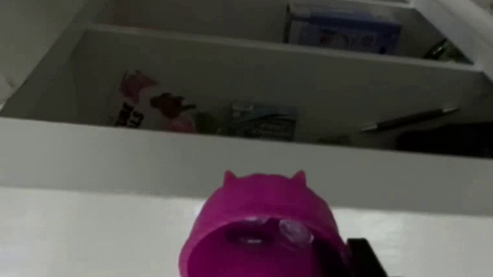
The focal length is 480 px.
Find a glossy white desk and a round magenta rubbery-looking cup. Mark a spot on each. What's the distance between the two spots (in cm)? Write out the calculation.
Glossy white desk: pixel (86, 257), depth ≈ 26.5 cm
Round magenta rubbery-looking cup: pixel (261, 198), depth ≈ 15.5 cm
Offset across the image ≈ 10.2 cm
Depth offset = 26.5 − 15.5 = 11.0 cm
Distance = √(offset across the image² + depth offset²) = √(10.2² + 11.0²) = 15.0 cm
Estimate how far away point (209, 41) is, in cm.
59.2
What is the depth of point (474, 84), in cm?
63.6
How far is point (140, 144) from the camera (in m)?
0.28
